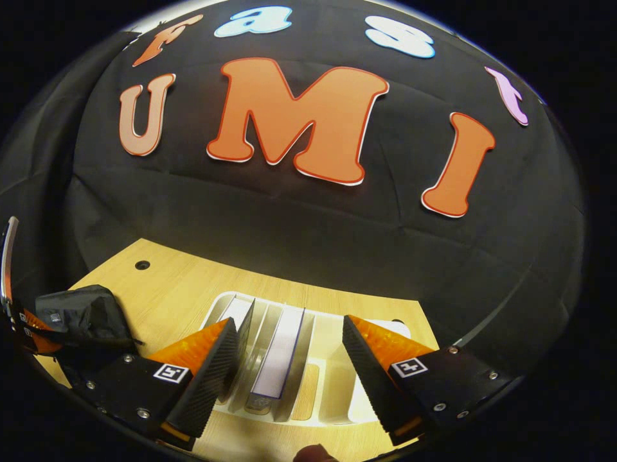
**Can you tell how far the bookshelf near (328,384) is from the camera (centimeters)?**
About 29.5 centimetres.

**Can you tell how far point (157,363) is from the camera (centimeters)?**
About 5.7 centimetres.

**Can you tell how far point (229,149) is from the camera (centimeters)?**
About 41.4 centimetres.

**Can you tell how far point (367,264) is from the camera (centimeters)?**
About 55.7 centimetres.

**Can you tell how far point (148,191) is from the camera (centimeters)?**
About 49.9 centimetres.

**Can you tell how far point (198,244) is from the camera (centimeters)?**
About 59.9 centimetres.

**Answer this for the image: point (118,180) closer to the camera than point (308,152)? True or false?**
false

